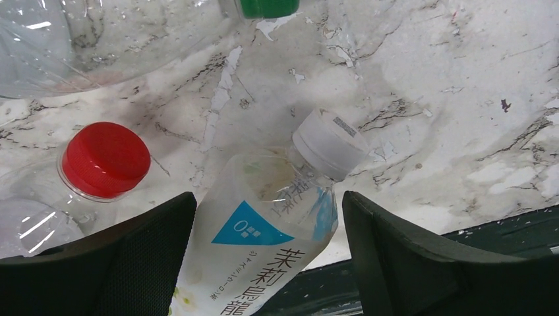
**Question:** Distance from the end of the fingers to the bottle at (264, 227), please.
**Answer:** The fingertips are 0.035 m from the bottle at (264, 227).

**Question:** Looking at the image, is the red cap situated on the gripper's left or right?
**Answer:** Should be left.

